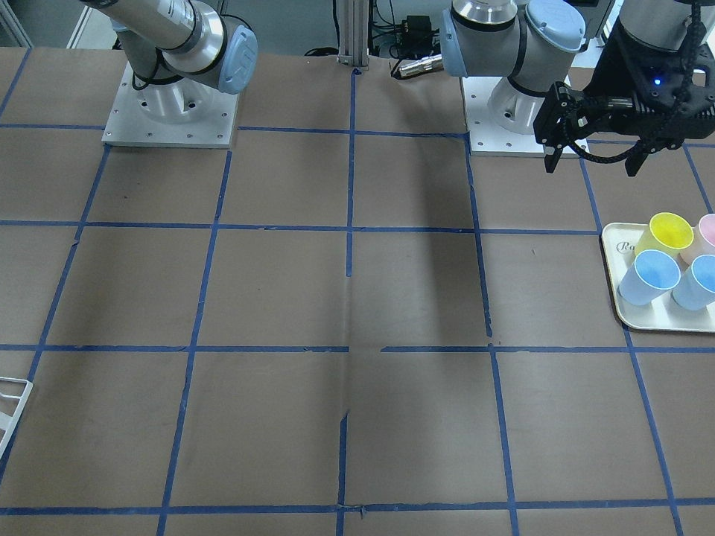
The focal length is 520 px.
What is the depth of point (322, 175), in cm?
102.9
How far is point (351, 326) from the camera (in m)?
0.87
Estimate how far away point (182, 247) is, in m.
0.94
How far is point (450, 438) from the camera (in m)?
0.79
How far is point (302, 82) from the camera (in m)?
1.16
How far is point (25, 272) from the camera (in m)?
0.89
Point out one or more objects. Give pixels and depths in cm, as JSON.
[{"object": "pink cup", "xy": [714, 234], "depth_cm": 94.4}, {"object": "cream plastic tray", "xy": [620, 241], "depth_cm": 98.1}, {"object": "blue cup near tray corner", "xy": [652, 272], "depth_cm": 90.5}, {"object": "yellow cup", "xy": [667, 232], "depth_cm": 93.7}]
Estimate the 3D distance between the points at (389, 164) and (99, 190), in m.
0.56
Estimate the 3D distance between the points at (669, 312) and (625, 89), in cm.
57.9
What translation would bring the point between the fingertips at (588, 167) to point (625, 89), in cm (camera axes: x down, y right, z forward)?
-4.4, -1.5, -12.5
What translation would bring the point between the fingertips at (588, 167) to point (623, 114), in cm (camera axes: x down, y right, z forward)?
-0.9, -3.7, -16.9
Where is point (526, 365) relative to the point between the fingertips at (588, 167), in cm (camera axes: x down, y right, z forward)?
27.1, 0.2, 26.7
